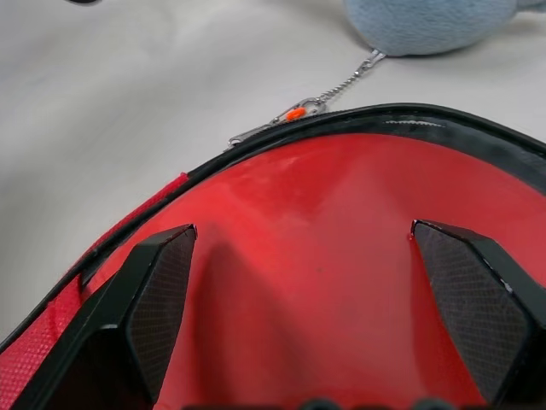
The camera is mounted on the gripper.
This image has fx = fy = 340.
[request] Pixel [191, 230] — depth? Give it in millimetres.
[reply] 104
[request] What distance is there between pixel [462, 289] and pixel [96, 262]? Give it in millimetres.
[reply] 122
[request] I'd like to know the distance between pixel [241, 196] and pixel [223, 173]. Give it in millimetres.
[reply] 15
